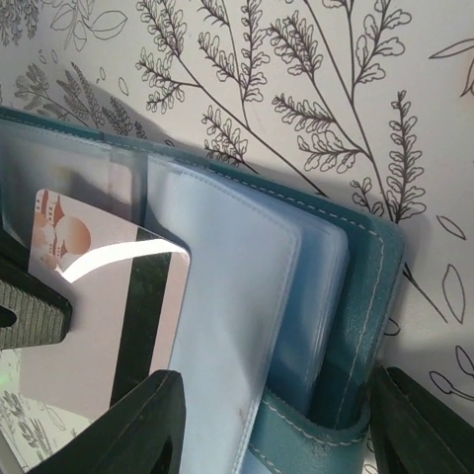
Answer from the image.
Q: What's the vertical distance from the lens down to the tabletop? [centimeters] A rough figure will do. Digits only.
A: 8
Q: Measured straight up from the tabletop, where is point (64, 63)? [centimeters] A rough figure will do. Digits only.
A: 0
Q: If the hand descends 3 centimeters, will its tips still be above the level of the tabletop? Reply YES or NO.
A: NO.
